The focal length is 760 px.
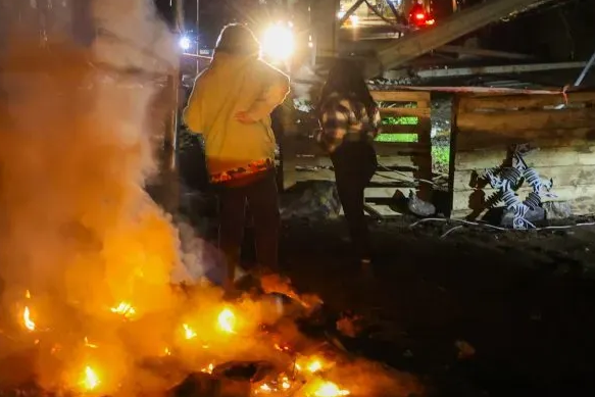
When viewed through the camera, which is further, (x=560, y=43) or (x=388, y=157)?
(x=560, y=43)

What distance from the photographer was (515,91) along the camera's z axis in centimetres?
817

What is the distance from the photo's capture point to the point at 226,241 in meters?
5.79

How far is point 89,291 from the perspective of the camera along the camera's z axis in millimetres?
5378

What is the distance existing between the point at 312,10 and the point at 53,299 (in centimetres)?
550

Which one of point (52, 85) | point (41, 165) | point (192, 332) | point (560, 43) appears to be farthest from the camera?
point (560, 43)

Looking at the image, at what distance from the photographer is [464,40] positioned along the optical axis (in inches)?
1046

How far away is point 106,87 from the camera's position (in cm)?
750

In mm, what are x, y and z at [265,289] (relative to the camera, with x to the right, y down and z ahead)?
(-245, 696, 5942)

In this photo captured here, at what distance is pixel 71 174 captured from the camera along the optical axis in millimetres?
6301

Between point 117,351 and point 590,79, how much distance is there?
1738cm

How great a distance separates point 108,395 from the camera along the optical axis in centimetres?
439

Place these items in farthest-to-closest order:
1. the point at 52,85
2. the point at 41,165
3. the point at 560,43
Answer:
the point at 560,43 > the point at 52,85 > the point at 41,165

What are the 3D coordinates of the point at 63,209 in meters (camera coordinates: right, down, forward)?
(-1.83, 0.09, 5.96)

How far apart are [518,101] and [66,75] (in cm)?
472

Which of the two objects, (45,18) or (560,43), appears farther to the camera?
(560,43)

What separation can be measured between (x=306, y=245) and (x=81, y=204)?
2.28 meters

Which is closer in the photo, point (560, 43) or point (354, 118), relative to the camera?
point (354, 118)

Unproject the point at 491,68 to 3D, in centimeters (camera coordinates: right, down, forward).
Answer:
(511, -342, 2009)

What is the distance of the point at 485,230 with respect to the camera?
794cm

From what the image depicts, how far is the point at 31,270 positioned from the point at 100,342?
1005 millimetres

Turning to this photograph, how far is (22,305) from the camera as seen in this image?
16.8 ft

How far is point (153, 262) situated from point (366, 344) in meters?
1.72
